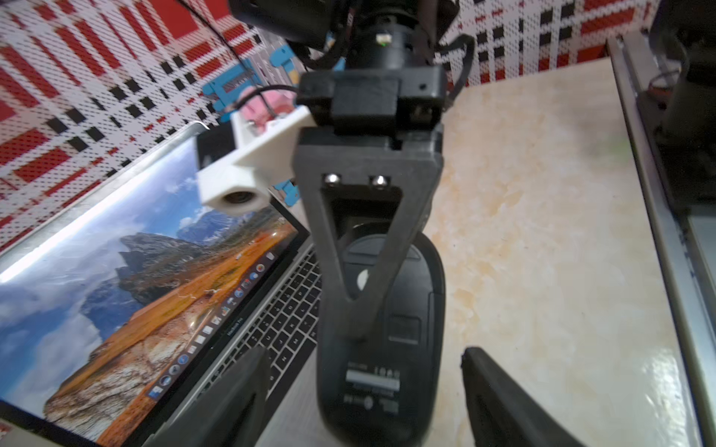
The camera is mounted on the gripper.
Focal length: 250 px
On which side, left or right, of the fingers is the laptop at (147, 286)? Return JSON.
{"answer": "left"}
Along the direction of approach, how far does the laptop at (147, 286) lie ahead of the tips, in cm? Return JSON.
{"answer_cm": 15.0}
